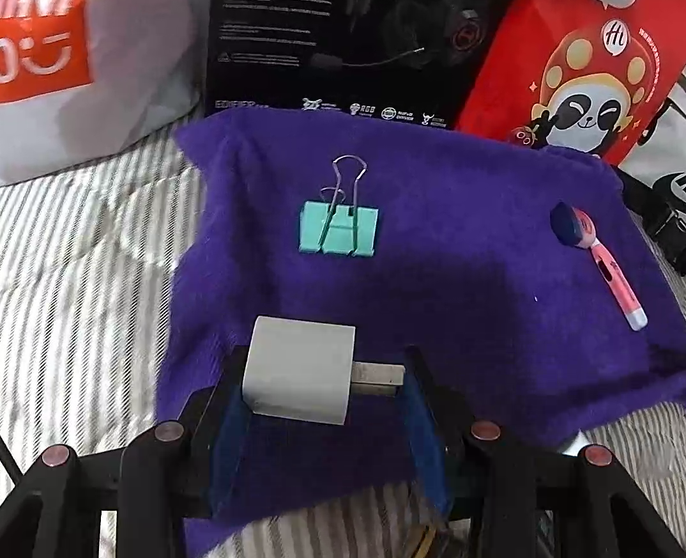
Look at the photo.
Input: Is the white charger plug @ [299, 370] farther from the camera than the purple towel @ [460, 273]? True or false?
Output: false
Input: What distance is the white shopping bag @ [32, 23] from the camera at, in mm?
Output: 107 millimetres
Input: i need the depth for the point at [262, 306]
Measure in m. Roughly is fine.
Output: 0.18 metres
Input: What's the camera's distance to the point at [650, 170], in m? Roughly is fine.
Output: 0.34 metres
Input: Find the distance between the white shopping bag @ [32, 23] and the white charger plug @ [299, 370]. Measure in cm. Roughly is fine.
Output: 19 centimetres
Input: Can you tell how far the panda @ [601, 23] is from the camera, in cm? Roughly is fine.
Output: 21 centimetres
